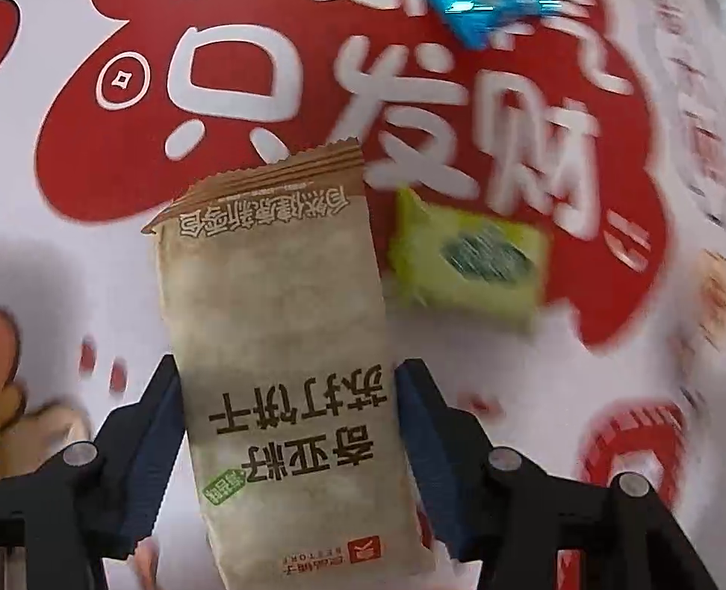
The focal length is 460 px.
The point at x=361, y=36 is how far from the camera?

18.2 cm

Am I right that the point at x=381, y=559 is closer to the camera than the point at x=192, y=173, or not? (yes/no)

yes

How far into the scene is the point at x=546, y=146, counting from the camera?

19.7 cm

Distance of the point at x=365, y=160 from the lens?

17.6 cm

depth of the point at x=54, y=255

14.7 cm

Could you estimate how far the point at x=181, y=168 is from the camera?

16.1 cm

